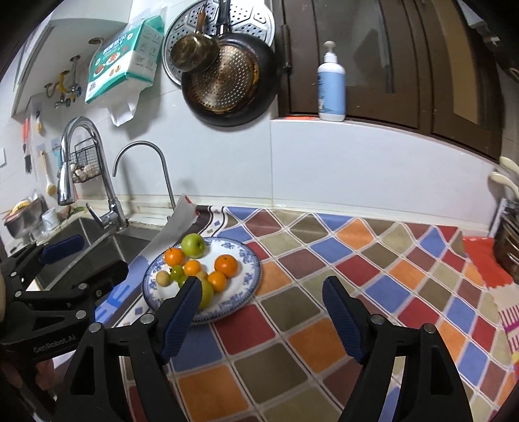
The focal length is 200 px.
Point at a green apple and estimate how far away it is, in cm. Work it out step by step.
Pixel: (193, 245)
Edges: (180, 246), (206, 246)
Size in pixels = 206 - 180 = 26 px
Actual size ~ 5.1 cm
Distance = focal length * actual size / size in pixels = 200 * 5.1 / 26 = 39.2 cm
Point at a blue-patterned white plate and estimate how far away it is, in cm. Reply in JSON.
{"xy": [251, 260], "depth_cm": 36.3}
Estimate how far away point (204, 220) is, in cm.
51.2
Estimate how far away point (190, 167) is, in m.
0.49
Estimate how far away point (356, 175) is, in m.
0.40
